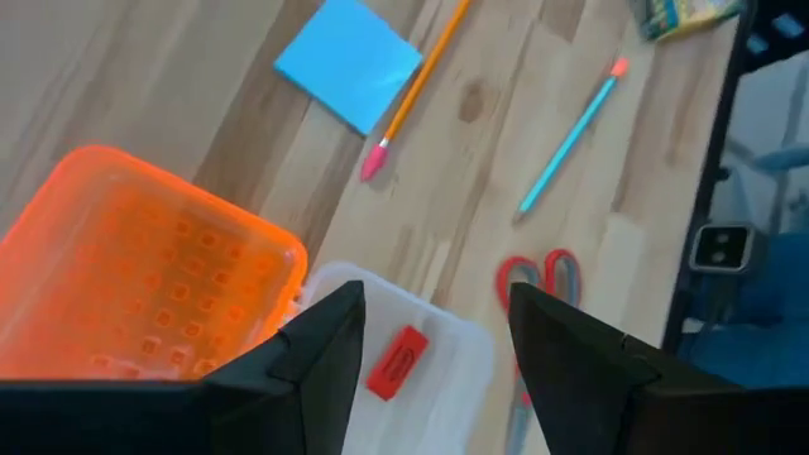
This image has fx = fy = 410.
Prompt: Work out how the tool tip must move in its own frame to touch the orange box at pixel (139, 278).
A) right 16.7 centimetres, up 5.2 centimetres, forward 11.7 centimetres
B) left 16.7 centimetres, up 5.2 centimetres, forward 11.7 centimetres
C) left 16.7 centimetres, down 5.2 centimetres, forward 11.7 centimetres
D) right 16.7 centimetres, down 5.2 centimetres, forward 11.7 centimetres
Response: C

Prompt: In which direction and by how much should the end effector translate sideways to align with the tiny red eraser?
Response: Left 1.6 centimetres

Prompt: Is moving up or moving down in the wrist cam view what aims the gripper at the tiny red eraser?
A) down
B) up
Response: A

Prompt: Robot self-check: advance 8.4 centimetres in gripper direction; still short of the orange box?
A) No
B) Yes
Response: B

